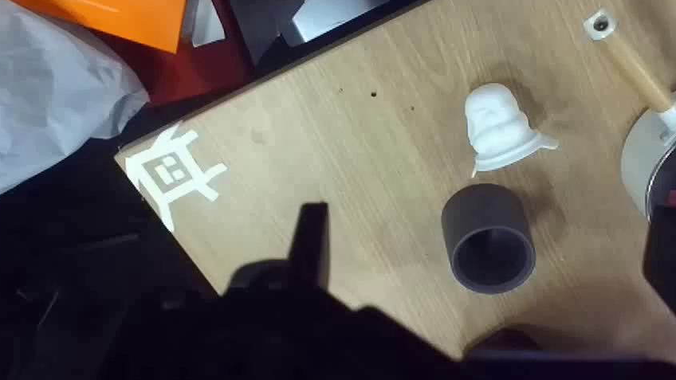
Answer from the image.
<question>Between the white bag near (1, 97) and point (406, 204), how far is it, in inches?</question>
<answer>18.8 inches</answer>
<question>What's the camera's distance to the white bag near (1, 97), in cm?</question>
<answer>69.3 centimetres</answer>
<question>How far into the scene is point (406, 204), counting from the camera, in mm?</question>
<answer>669 millimetres</answer>
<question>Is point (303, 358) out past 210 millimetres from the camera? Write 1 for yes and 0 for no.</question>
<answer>0</answer>
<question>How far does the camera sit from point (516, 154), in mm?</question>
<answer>549 millimetres</answer>
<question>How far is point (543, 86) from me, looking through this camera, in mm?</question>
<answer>581 millimetres</answer>
